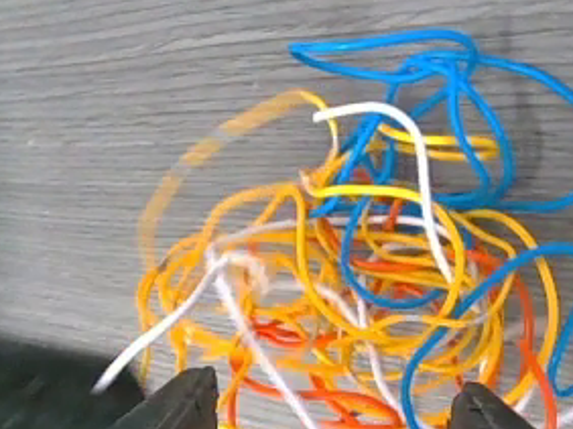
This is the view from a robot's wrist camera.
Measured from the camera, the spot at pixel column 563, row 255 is 18 centimetres away.
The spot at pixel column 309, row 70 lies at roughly 22 centimetres from the camera.
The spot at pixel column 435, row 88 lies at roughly 20 centimetres from the camera.
